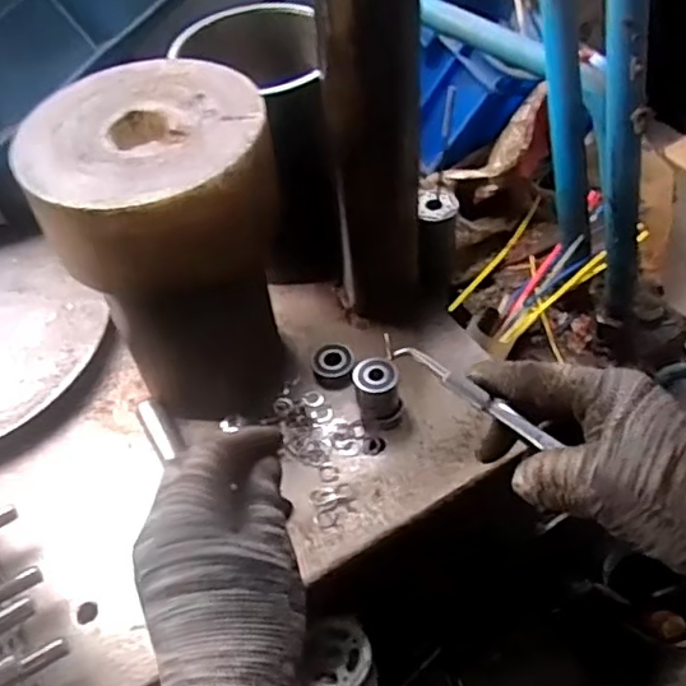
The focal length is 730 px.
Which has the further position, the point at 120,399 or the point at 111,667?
the point at 120,399

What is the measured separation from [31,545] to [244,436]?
241 mm

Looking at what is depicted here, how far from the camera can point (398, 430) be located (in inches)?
21.22

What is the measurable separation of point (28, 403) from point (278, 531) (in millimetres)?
291

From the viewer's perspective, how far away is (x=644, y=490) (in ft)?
1.067

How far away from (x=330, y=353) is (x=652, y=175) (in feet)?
2.528

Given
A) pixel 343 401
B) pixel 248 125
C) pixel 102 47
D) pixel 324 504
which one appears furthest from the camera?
pixel 102 47

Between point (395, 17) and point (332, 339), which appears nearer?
point (395, 17)

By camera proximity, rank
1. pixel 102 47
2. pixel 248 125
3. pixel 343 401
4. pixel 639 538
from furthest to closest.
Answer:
pixel 102 47, pixel 343 401, pixel 248 125, pixel 639 538

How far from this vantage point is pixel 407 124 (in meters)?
0.487

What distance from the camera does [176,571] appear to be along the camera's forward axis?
33.2 cm

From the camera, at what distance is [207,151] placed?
0.406m

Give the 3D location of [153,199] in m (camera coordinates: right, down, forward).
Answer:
(-0.099, -0.075, 0.383)

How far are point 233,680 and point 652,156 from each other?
1059 millimetres

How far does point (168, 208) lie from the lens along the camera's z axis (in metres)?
0.388

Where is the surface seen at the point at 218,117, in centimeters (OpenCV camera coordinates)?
(-7.2, -13.0, 42.7)

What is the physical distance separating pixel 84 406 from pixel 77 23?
32.8 cm

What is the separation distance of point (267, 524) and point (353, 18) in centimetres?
28.3

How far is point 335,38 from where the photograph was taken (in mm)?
433

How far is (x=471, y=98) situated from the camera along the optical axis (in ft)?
2.539

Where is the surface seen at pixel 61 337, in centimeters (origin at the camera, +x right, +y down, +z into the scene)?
(-23.0, -0.5, 59.4)

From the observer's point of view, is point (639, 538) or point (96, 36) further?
point (96, 36)

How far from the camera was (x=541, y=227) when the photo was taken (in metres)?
0.793
